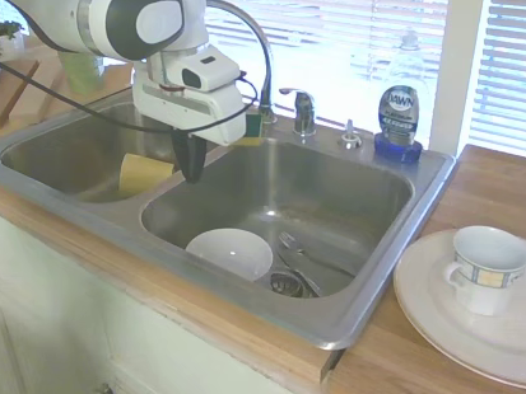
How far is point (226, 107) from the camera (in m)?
0.63
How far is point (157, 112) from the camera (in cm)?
73.1
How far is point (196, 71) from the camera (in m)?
0.62
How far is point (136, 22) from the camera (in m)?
0.53
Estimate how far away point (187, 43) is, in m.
0.63
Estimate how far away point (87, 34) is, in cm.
55.0
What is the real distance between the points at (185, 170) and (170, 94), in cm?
12.7
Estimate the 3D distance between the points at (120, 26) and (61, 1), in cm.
9.0
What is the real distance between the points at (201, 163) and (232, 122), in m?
0.12
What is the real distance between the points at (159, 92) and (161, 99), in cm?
1.1
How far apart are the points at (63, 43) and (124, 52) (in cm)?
9.8
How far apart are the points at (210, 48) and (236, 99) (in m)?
0.08
